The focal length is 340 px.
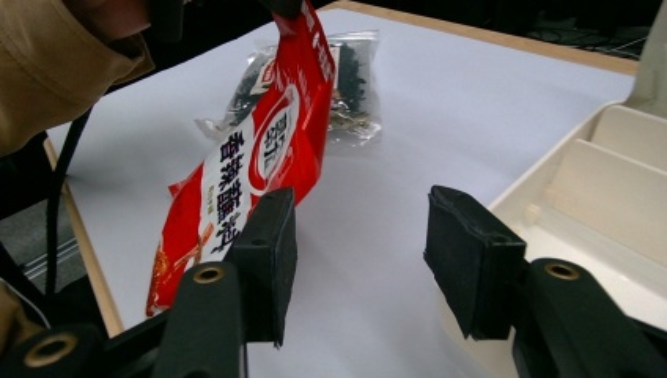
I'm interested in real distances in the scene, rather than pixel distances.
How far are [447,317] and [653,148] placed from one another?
0.177 meters

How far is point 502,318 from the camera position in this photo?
0.251ft

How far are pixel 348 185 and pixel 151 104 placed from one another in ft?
1.087

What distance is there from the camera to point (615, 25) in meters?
1.667

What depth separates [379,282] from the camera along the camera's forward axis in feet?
0.773

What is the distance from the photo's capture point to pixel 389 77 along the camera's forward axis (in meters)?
0.424

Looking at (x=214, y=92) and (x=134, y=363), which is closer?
(x=134, y=363)

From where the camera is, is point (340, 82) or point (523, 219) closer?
point (523, 219)

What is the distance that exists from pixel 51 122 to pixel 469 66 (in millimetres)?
440

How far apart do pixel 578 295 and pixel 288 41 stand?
8.18 inches

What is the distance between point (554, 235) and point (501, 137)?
0.115 m

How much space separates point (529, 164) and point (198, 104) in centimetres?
39.0

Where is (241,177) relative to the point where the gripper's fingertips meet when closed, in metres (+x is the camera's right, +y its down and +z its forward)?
(-0.067, -0.014, 0.104)

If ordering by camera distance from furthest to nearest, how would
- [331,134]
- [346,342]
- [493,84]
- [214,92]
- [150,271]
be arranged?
[214,92], [493,84], [331,134], [150,271], [346,342]

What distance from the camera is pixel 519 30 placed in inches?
69.29

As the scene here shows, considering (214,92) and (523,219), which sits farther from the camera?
(214,92)

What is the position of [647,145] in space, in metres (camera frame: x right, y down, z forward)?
(0.207, -0.029, 0.224)

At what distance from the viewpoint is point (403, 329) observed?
0.694ft

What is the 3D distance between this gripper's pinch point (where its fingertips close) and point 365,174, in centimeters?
20.2

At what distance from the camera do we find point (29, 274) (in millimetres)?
1149

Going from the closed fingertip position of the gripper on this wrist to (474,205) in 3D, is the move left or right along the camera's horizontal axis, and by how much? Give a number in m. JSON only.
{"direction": "right", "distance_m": 0.028}

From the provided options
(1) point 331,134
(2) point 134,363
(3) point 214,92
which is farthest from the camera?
(3) point 214,92

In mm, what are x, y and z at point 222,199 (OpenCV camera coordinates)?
(-72, 7, 223)

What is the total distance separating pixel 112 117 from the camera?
46.5 cm

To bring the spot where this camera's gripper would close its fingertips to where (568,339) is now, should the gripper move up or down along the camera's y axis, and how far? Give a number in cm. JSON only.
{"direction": "down", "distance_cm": 1.7}

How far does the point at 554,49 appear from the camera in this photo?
0.441 metres

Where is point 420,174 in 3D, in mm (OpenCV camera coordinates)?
(77, -13, 302)
